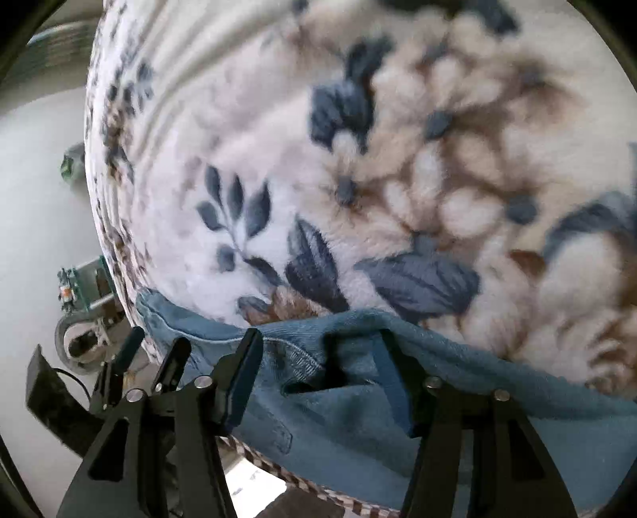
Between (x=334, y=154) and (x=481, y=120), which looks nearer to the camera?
(x=481, y=120)

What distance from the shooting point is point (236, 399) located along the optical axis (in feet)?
0.25

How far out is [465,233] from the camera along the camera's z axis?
81 mm

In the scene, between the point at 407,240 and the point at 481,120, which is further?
the point at 407,240

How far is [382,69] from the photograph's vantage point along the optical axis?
7.1cm

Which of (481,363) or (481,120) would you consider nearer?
(481,120)

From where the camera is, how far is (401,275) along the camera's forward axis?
0.10 m

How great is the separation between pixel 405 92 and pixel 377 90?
0.040ft

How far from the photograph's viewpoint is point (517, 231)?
0.221 feet

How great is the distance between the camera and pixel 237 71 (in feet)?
0.35

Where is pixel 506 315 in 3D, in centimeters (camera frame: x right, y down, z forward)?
(8.0, 1.8, 8.0)

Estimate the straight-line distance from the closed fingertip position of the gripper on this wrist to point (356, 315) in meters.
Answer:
0.03

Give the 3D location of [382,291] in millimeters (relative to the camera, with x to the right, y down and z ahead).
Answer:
(31, 9, 113)

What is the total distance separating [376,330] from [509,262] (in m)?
0.07

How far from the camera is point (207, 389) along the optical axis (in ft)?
0.24

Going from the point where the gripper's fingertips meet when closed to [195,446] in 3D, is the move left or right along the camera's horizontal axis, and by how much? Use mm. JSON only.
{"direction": "left", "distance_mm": 34}

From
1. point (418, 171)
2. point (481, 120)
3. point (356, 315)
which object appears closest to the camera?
point (481, 120)

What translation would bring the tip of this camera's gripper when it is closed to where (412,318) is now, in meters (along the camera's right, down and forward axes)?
(0.044, -0.015, -0.021)

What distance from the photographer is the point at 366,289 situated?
4.64 inches

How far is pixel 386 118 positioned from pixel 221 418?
0.406ft

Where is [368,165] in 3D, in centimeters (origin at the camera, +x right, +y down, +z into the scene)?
(2.2, -4.5, 9.4)

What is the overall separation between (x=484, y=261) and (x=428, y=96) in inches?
2.65

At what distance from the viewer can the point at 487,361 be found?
0.09 meters

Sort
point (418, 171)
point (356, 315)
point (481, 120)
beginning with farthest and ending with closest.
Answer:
point (356, 315) → point (418, 171) → point (481, 120)

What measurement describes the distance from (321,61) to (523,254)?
0.12 metres

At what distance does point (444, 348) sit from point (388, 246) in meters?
0.05
